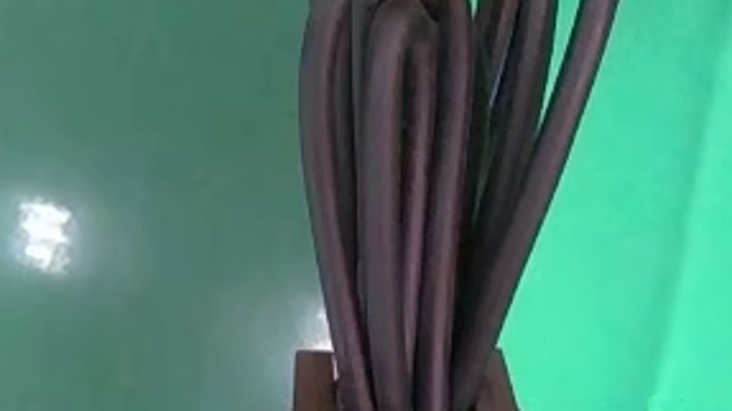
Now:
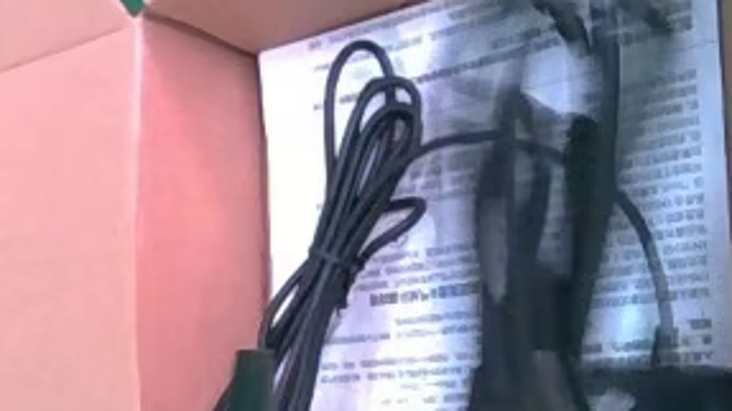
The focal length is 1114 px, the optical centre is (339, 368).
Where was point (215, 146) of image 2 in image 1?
out of view
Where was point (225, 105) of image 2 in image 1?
out of view
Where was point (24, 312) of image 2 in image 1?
out of view
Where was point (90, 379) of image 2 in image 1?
out of view
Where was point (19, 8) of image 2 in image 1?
out of view
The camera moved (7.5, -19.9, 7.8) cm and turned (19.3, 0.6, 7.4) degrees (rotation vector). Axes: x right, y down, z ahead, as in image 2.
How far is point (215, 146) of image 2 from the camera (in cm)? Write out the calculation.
In image 1: out of view, so can't triangulate
Depth by eye ≈ 32.2 cm
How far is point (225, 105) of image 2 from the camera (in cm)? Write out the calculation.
In image 1: out of view, so can't triangulate
Depth by eye ≈ 32.4 cm
